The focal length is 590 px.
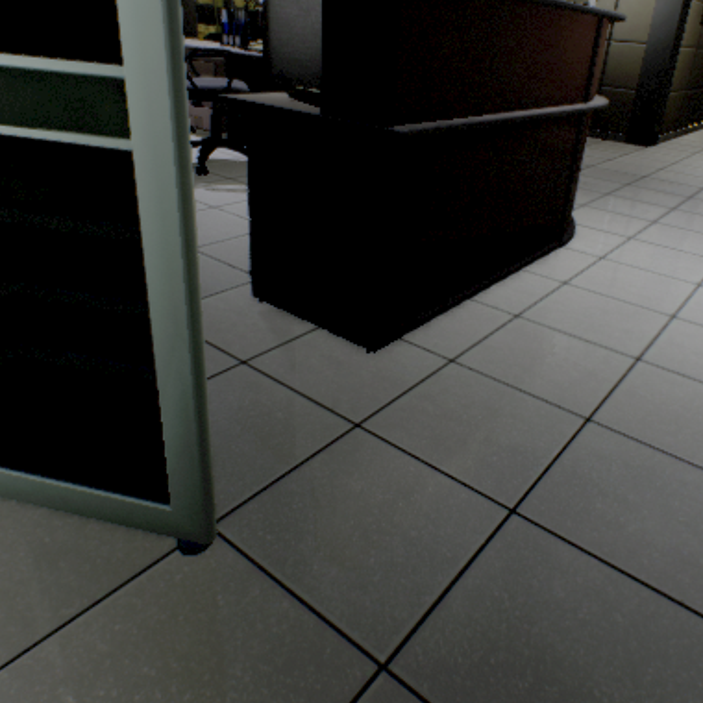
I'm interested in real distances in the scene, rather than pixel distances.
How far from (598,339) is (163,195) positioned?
1.81 meters

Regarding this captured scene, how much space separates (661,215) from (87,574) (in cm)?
396

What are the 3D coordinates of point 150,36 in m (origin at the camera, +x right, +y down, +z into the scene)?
(-0.29, -0.47, 0.86)

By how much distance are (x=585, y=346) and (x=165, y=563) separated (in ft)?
5.25

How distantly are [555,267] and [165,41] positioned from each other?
2.44 meters

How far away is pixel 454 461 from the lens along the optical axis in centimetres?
161

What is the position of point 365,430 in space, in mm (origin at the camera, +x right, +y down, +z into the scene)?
(48, 215, 1725)

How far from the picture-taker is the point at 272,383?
6.29ft

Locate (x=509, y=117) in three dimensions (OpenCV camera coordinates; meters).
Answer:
(0.60, -0.89, 2.12)

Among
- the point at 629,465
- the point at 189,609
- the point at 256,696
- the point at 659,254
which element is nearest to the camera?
the point at 256,696

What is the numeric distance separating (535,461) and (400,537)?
0.47 metres

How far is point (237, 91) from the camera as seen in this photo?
13.0 feet

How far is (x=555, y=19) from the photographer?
225 centimetres

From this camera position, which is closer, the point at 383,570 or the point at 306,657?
the point at 306,657

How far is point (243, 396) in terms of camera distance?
6.08 ft

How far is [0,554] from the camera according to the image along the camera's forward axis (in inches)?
53.2

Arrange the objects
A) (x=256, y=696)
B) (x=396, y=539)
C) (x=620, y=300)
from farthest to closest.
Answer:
(x=620, y=300), (x=396, y=539), (x=256, y=696)

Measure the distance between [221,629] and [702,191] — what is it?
499cm

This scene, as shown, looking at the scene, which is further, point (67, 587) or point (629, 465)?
point (629, 465)

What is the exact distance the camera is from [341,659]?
115 centimetres

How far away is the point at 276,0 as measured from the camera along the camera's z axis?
2.87 metres

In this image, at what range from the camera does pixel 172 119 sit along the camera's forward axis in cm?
91

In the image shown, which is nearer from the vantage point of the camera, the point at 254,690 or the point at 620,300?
the point at 254,690
